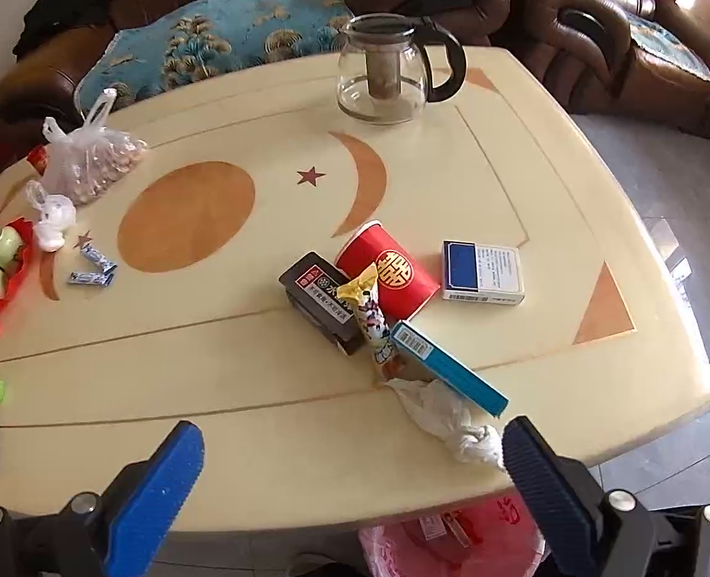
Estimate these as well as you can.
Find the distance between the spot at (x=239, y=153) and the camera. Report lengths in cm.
52.7
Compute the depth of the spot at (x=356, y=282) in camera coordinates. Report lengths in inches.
12.0
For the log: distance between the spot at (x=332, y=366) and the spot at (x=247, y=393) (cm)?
8.8
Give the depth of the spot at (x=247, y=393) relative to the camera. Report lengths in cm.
35.0
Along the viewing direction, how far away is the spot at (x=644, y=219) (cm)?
101.5
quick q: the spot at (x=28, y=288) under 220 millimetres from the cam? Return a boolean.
False
